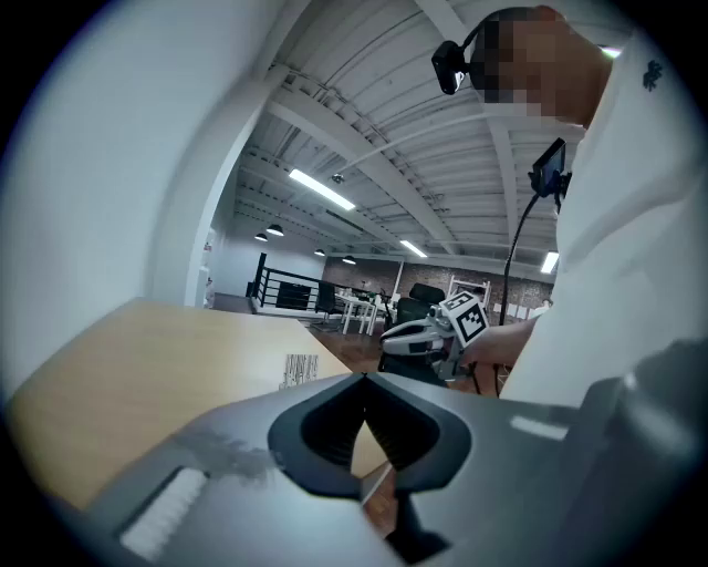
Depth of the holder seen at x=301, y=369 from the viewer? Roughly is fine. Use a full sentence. Along the camera's viewing axis, the holder seen at x=301, y=369 is 0.4 m out.
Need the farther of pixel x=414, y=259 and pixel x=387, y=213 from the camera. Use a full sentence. From the camera's viewpoint, the farther of pixel x=414, y=259 and pixel x=387, y=213 is pixel x=414, y=259.
